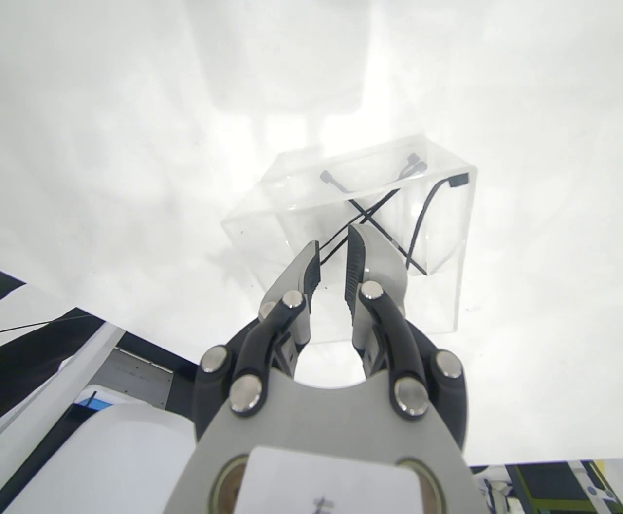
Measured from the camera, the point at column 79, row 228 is 14 centimetres away.
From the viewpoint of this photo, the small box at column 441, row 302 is 17 centimetres away.
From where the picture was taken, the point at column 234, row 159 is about 11 centimetres away.
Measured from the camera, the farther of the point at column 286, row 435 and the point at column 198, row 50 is the point at column 198, row 50.
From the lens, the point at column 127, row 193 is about 13 centimetres away.
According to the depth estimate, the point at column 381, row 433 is 5 centimetres from the camera.
